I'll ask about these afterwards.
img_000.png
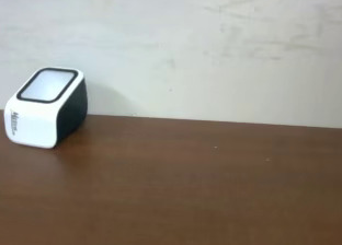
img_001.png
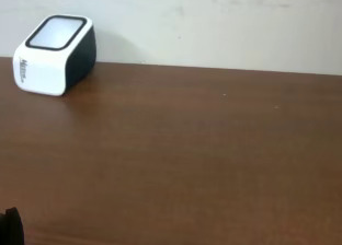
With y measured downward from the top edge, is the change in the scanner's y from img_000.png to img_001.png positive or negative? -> negative
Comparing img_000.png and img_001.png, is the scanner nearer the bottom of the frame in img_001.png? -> no
